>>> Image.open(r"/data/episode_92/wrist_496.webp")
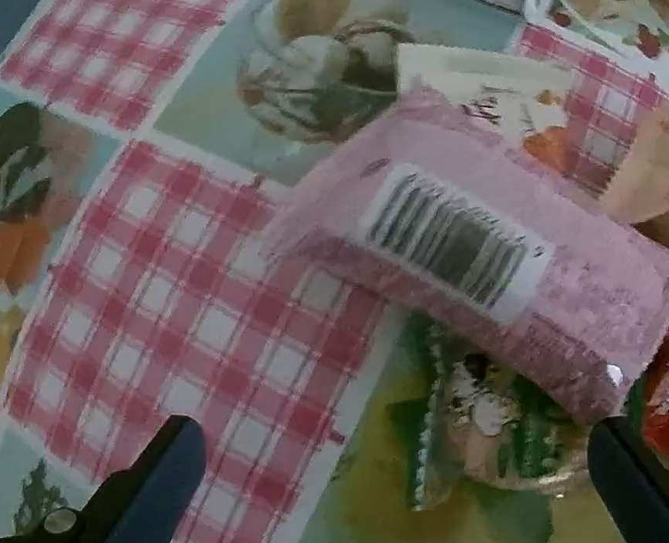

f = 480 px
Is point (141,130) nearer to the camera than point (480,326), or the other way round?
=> Point (480,326)
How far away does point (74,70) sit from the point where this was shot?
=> 188 mm
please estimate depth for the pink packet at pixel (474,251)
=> 95 mm
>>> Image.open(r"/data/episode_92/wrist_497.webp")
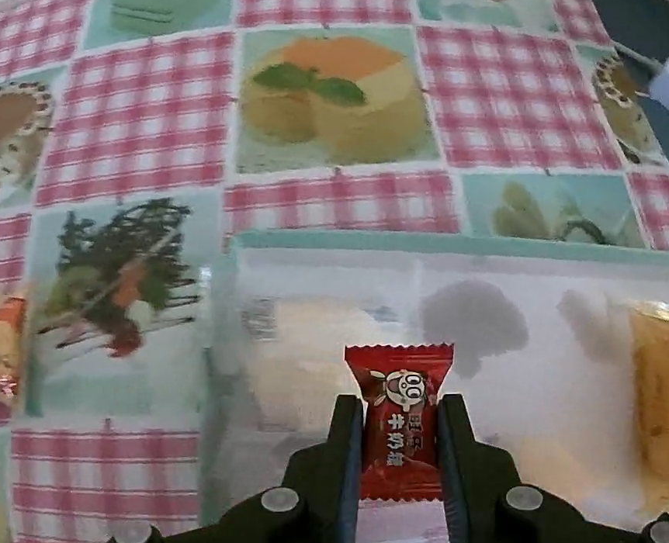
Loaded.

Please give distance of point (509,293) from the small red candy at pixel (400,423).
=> 133 mm
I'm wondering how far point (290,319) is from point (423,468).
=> 79 mm
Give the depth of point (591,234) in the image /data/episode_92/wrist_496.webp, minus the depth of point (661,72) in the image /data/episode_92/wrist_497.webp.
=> -182 mm
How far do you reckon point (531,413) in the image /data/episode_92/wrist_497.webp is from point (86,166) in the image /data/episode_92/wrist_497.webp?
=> 274 mm
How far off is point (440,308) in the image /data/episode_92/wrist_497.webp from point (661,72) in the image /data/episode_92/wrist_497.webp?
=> 267 mm
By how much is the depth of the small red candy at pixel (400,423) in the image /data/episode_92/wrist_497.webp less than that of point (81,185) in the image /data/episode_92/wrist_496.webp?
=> 63 mm
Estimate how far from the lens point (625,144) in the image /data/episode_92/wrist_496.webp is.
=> 156 mm
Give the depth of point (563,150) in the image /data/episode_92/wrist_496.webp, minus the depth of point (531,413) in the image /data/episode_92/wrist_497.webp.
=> -61 mm
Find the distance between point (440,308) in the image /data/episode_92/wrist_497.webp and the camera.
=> 217 mm
